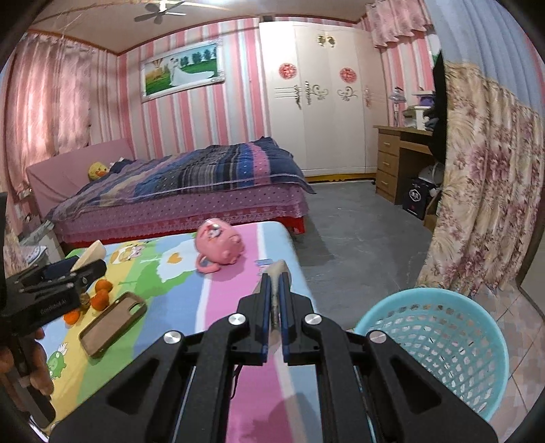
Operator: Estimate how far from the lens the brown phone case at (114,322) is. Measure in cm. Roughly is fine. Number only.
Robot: 25
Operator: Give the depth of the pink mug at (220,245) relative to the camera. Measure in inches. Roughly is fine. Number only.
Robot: 14
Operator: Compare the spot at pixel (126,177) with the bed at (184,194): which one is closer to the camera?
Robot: bed at (184,194)
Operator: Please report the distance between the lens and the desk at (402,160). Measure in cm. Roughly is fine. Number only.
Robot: 157
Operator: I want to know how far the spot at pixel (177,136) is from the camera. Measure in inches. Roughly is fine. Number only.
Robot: 106
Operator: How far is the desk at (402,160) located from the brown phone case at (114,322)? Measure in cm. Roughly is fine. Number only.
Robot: 208
